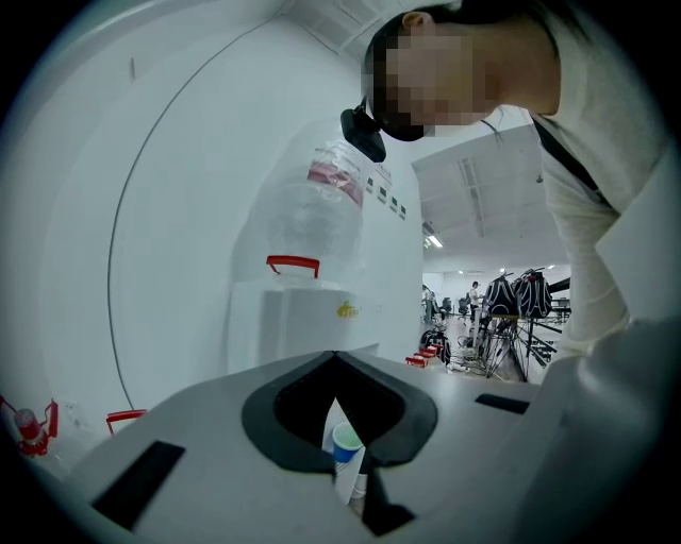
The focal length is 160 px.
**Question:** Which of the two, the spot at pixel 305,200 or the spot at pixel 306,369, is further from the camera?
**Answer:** The spot at pixel 305,200 sits farther back.

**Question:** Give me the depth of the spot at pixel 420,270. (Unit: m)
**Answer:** It's roughly 1.33 meters from the lens.

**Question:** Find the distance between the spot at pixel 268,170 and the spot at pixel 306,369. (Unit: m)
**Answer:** Estimated: 0.59 meters.

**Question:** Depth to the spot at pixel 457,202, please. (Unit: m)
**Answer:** Looks like 3.48 meters.

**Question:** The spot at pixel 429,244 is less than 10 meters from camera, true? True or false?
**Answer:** True

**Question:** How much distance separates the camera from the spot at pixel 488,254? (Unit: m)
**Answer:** Roughly 4.86 meters.

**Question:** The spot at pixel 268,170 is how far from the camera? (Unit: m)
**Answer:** The camera is 0.46 meters from the spot at pixel 268,170.

